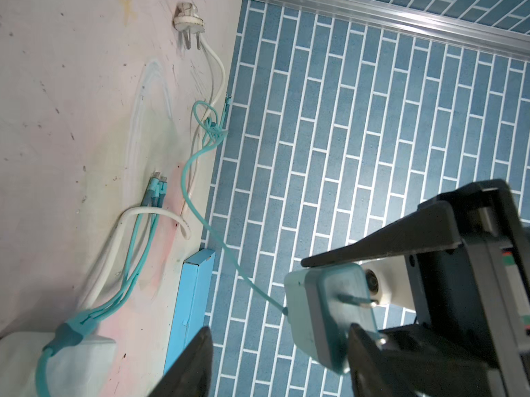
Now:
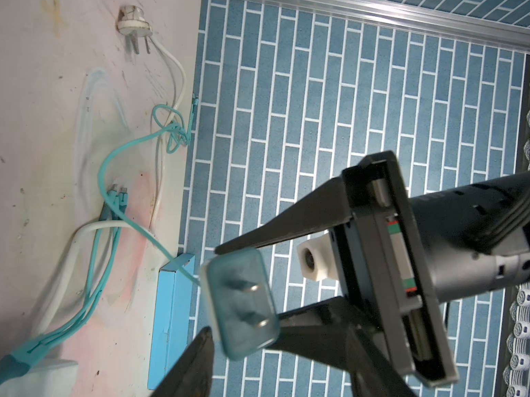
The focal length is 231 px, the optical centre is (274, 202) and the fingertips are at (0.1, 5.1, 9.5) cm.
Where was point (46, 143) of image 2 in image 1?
[107, 125]
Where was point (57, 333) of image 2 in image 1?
[100, 310]
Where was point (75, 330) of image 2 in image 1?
[114, 310]
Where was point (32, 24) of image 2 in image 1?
[108, 12]
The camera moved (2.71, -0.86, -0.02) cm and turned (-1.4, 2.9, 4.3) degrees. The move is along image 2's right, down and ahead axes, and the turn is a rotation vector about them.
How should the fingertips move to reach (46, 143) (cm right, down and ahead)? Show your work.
In image 1: (107, 125)
Lens distortion: small
Corrected for the turn = (107, 125) rotated by (1.4, -2.9, -4.3) degrees = (81, 129)
Shift in x = 81 - 46 = 35 px
Pixels from centre = 81 - 274 = -193 px
Depth = (focal length * move right - pixels from centre * move ahead) / shift = (231 * 2.71 - (-193) * (-0.02)) / 35 = (626.01 - 3.86) / 35 = 622.15 / 35 = 17.8 cm
Right of the camera: about -17.7 cm
Down from the camera: about -4.3 cm
Offset = (right, down, depth) - fingertips = (-17.7, -4.3, 17.8) - (0.1, 5.1, 9.5) = (-17.8, -9.4, 8.3) cm
Between the fingers? no
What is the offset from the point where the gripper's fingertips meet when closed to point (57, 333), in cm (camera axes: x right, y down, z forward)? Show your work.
In image 1: (100, 310)
Lens distortion: small
Corrected for the turn = (100, 310) rotated by (1.4, -2.9, -4.3) degrees = (92, 321)
Shift in x = 92 - 57 = 35 px
Pixels from centre = 92 - 274 = -182 px
Depth = (focal length * move right - pixels from centre * move ahead) / shift = (231 * 2.71 - (-182) * (-0.02)) / 35 = (626.01 - 3.64) / 35 = 622.37 / 35 = 17.8 cm
Right of the camera: about -16.9 cm
Down from the camera: about 9.4 cm
Offset = (right, down, depth) - fingertips = (-16.9, 9.4, 17.8) - (0.1, 5.1, 9.5) = (-17.0, 4.3, 8.3) cm
Between the fingers? no
